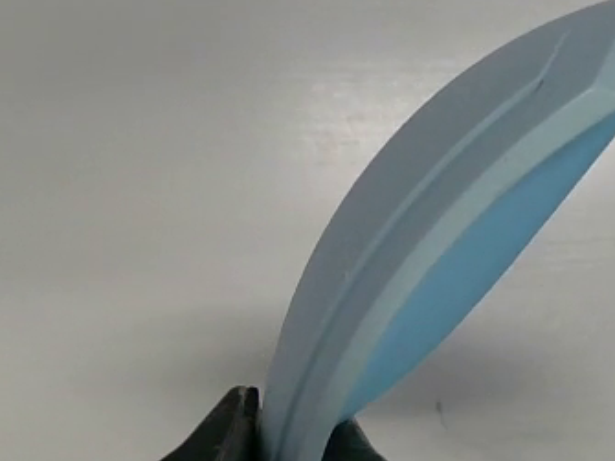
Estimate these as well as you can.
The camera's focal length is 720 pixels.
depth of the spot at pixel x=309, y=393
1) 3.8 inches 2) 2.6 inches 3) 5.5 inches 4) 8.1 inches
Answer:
1
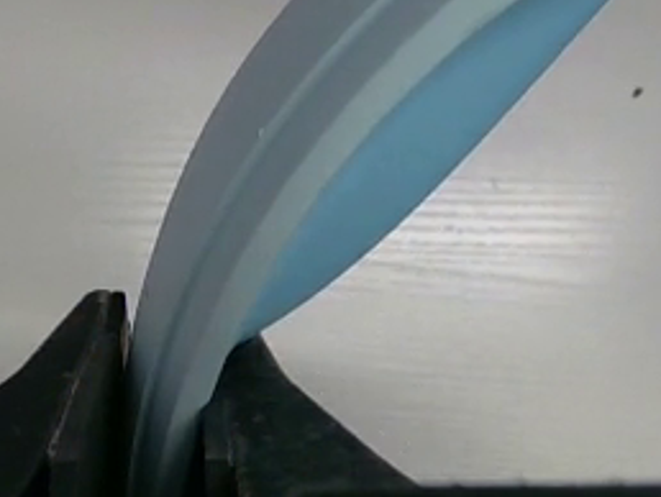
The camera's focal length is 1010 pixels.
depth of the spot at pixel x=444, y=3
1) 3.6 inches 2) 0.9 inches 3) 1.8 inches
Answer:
1
